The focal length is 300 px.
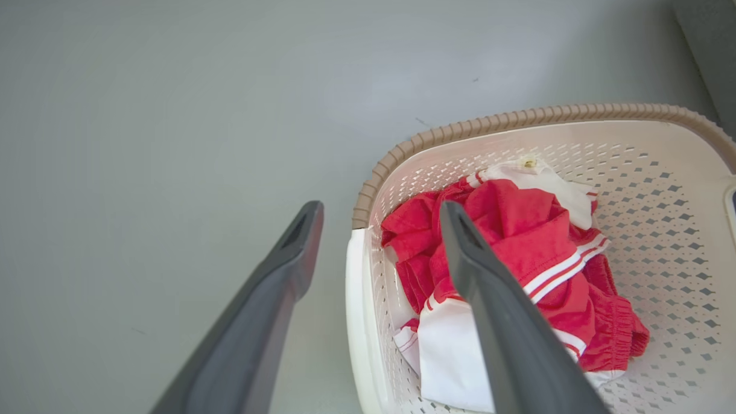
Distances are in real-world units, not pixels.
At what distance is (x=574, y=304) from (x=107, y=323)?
1.382ft

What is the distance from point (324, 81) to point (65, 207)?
30.9cm

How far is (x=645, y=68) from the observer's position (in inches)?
13.58

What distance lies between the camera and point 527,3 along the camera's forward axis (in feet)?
1.166

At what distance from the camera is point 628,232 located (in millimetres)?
258

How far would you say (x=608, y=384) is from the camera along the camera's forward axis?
0.230m

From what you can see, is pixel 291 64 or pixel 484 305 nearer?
pixel 484 305

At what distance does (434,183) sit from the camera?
254 millimetres

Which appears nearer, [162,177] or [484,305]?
[484,305]

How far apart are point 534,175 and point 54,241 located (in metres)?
0.485

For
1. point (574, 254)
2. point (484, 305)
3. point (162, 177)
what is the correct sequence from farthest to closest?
1. point (162, 177)
2. point (574, 254)
3. point (484, 305)

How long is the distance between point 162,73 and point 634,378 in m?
0.546

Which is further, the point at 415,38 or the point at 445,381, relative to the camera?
the point at 415,38

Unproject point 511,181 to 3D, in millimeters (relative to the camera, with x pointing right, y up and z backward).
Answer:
(123, 22, -249)

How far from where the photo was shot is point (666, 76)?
0.341m

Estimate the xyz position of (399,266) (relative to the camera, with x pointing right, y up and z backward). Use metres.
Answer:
(0.029, -0.054, -0.272)

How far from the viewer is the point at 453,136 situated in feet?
0.606

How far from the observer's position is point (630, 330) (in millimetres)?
222

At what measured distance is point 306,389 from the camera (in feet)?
0.932

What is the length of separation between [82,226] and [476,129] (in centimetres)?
39.1

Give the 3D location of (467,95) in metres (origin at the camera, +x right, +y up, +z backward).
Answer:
(0.116, 0.130, -0.334)

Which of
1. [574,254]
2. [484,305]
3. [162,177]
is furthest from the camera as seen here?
[162,177]

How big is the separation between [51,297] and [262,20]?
376mm
